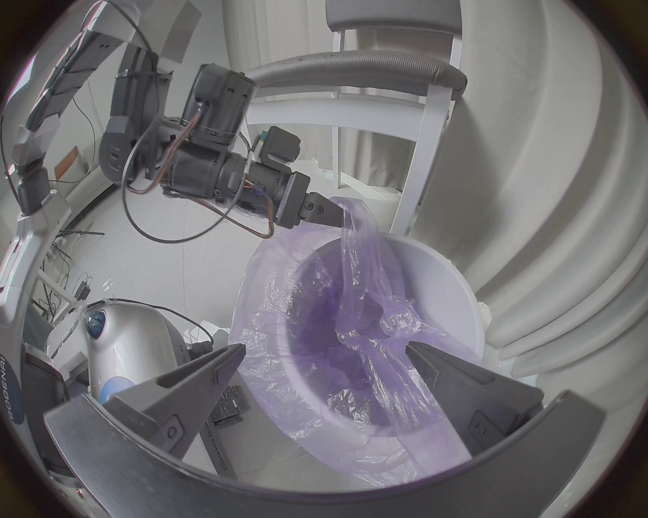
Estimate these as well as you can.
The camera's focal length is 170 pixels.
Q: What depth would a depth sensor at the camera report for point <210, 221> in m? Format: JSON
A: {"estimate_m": 0.658}
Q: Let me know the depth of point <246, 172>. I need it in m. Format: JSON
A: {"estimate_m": 0.143}
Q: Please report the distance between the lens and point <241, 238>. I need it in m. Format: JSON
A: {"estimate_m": 0.578}
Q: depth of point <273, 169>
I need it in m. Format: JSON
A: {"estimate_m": 0.153}
